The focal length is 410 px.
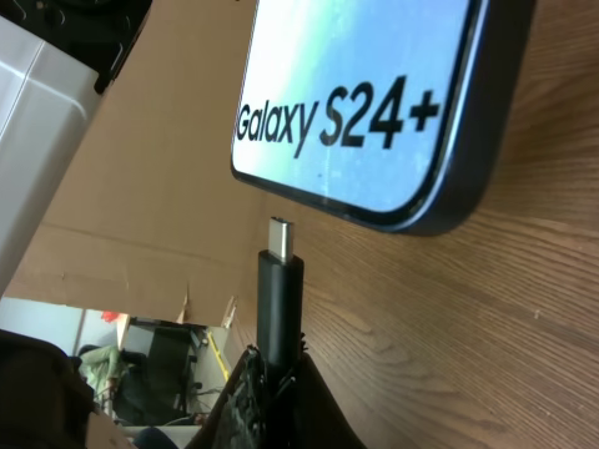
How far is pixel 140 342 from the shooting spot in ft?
11.591

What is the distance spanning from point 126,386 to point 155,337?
444mm

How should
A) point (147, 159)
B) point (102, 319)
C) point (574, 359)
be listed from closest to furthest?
1. point (574, 359)
2. point (147, 159)
3. point (102, 319)

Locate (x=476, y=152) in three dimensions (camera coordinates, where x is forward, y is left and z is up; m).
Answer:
(0.044, -0.019, 0.008)

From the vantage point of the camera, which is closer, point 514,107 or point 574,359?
point 574,359

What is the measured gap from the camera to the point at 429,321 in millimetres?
413

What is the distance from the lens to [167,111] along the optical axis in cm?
78.1

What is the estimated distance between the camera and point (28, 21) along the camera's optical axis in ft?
0.515

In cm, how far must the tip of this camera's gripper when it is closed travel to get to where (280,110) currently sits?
5.9

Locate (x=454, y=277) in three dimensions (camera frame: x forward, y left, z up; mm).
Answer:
(398, -151, -52)

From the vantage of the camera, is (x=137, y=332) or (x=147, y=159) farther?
(x=137, y=332)

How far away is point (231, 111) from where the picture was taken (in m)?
0.840

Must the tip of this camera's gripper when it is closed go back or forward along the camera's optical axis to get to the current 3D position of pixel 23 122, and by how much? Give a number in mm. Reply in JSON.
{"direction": "forward", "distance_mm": 73}

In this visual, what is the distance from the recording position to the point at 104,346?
11.335 ft

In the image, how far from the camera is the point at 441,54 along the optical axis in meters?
0.046

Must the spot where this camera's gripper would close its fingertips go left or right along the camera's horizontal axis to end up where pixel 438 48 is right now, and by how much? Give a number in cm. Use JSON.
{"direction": "right", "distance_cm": 1.9}

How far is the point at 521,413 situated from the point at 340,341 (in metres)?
0.252

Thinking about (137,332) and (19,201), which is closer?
(19,201)

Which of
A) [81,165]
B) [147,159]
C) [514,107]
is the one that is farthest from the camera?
[147,159]

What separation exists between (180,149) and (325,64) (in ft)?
2.583

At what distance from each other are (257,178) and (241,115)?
0.080 feet

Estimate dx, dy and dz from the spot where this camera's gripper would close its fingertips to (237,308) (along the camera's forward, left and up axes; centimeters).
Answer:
(80.3, 13.5, -15.2)

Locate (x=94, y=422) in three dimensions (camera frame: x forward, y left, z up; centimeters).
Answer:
(26.0, 13.5, -13.0)

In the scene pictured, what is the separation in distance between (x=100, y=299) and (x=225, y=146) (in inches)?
15.57

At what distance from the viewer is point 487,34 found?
0.043 metres

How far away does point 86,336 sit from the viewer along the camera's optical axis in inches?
133.09

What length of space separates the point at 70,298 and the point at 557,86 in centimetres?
81.2
